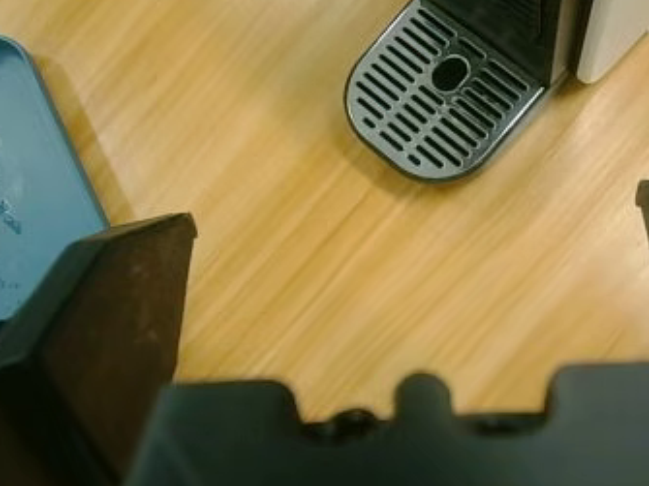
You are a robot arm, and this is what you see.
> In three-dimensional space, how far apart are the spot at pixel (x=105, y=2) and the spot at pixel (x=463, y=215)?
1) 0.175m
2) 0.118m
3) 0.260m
3
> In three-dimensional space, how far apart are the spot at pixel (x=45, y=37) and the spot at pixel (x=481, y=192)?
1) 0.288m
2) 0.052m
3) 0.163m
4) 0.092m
1
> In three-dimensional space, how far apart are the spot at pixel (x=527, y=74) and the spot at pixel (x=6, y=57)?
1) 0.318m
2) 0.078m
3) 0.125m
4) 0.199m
1
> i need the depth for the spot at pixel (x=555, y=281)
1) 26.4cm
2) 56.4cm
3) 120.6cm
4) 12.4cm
1
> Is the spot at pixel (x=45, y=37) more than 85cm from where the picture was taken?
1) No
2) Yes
1
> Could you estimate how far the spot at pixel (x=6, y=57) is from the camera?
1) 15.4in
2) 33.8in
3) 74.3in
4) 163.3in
1
